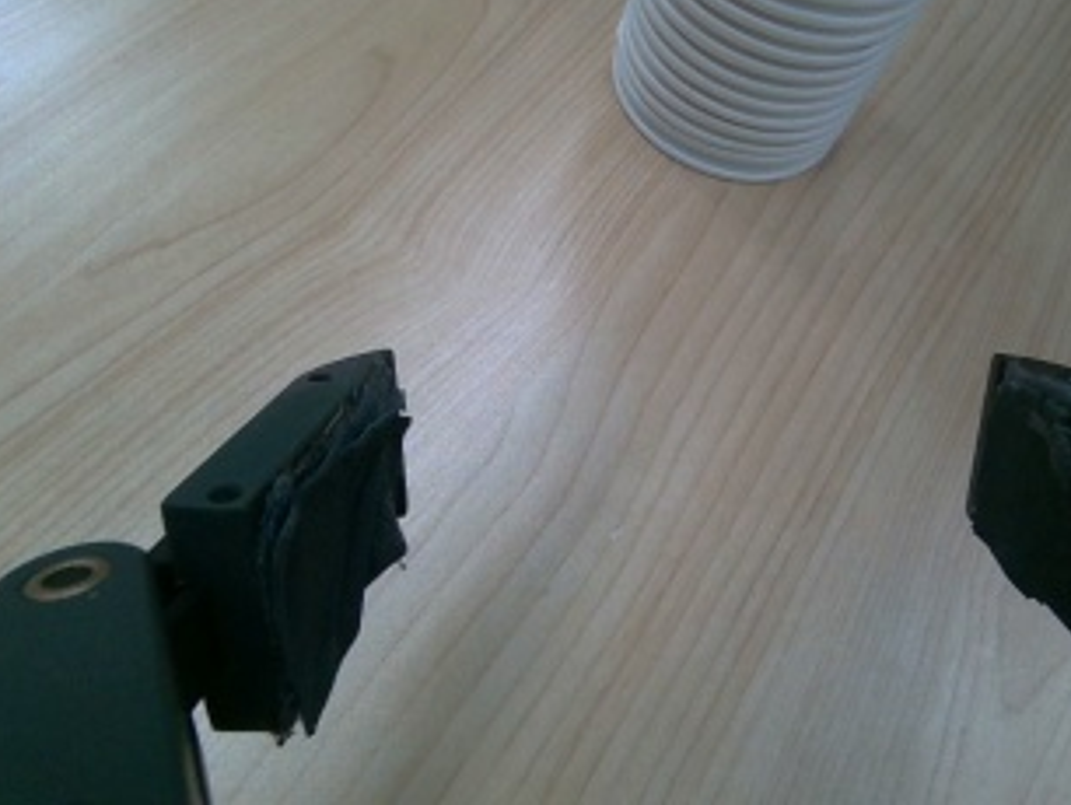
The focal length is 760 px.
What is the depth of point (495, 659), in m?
0.152
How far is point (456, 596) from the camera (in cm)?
15.6
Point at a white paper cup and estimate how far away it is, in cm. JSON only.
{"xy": [754, 43], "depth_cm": 17.7}
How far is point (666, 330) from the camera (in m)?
0.192
